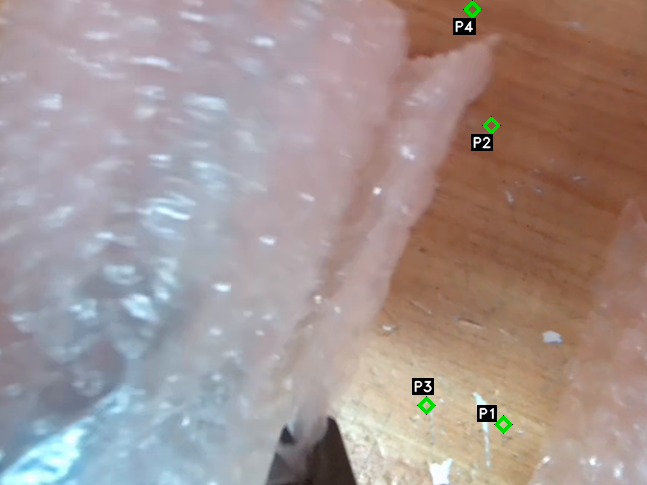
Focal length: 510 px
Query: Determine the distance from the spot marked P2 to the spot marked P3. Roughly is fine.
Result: As the crow flies, the spot marked P2 to the spot marked P3 is 0.07 m.
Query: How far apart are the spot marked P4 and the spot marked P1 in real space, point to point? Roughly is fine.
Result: The spot marked P1 lies at a distance from the spot marked P4 of about 0.10 m.
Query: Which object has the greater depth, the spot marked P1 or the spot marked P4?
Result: In this photo, of the spot marked P1 and the spot marked P4, the more distant one is the spot marked P1.
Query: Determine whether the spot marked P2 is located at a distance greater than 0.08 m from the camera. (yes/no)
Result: yes
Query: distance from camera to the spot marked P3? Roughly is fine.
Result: The distance between the lens and the spot marked P3 is 0.15 m.
